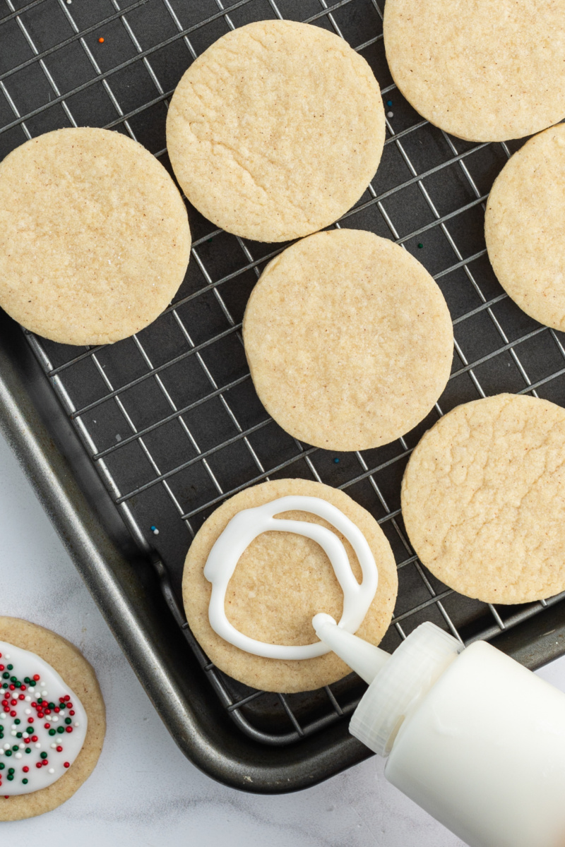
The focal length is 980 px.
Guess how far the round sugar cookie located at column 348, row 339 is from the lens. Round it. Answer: about 0.29 meters
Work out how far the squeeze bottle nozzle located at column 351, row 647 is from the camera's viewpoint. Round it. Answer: about 0.28 meters
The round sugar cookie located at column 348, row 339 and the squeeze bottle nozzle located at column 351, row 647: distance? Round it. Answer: about 0.09 meters
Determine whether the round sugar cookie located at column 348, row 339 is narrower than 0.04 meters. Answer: nope
